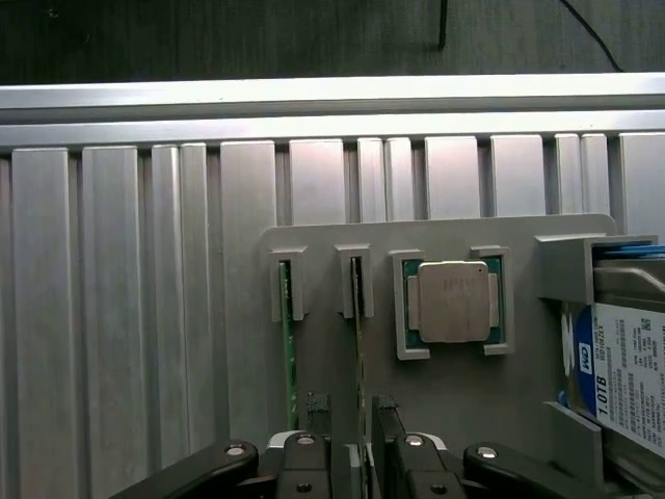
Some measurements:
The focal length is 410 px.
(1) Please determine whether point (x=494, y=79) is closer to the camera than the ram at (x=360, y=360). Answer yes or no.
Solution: no
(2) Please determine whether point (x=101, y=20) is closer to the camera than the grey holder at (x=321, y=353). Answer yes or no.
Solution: no
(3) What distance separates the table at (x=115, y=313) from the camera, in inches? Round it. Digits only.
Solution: 9
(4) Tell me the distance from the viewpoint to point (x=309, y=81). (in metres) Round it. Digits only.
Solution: 0.24
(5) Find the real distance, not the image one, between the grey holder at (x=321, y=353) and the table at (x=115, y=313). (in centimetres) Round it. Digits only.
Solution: 12
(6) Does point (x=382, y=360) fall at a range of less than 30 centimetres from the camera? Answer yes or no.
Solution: yes
